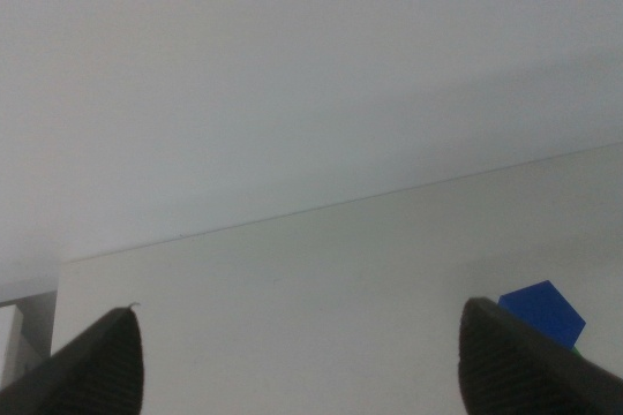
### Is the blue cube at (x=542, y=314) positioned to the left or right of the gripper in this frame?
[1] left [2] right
[2]

